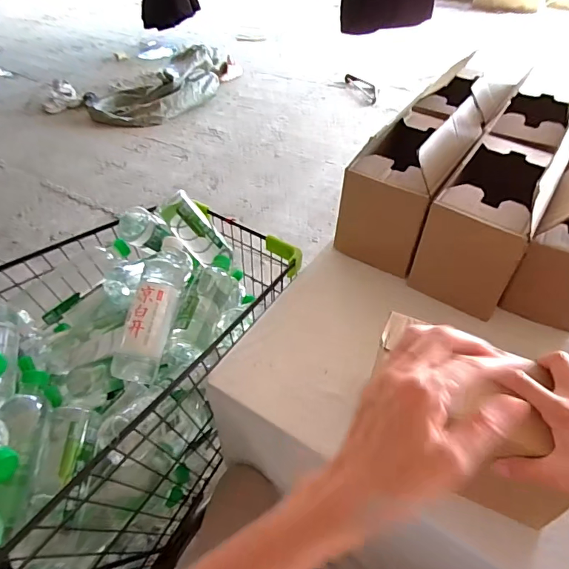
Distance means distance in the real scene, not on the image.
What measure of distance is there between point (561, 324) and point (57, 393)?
720 millimetres

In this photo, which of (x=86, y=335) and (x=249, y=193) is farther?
(x=249, y=193)

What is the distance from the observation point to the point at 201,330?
0.666 metres

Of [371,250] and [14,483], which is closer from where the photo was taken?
[14,483]

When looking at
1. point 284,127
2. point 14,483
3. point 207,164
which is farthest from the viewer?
point 284,127

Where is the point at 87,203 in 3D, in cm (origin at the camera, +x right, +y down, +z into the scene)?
(-99.2, -40.8, 221.1)

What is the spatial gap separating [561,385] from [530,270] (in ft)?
0.792

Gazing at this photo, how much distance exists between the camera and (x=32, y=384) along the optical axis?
57.7 cm

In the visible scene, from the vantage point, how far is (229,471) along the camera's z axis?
74.3 cm

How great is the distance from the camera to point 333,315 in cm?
65.3

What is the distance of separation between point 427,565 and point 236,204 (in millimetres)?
1700

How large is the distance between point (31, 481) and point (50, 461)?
2.7 cm

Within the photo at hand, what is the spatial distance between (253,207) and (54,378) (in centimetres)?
152.4

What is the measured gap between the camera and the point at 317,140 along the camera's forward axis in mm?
2626

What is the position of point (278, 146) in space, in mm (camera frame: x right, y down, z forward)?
(-32, -800, 2548)

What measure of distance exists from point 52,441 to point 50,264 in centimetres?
30.9

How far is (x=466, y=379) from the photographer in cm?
28.0

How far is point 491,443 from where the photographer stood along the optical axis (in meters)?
0.265

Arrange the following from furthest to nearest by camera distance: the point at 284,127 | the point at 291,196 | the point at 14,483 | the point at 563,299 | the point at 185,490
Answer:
the point at 284,127, the point at 291,196, the point at 185,490, the point at 563,299, the point at 14,483

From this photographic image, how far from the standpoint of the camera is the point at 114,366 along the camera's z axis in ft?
1.996

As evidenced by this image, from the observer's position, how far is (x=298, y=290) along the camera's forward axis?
0.676 m

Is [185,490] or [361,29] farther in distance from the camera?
[361,29]

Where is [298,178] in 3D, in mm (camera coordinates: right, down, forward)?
(74, -543, 2265)
